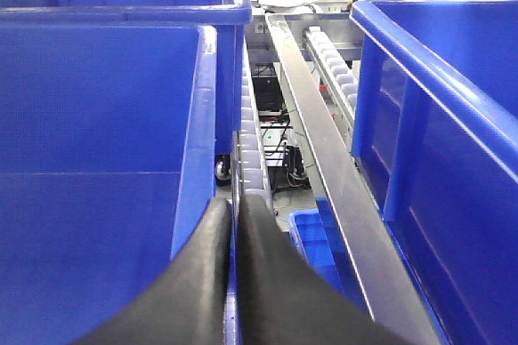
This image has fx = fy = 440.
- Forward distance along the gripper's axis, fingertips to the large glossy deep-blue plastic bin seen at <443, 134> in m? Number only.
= 0.176
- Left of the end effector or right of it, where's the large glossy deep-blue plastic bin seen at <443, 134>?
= right
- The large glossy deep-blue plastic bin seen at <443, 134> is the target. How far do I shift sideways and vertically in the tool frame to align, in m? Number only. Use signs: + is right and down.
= 0.146, 0.053
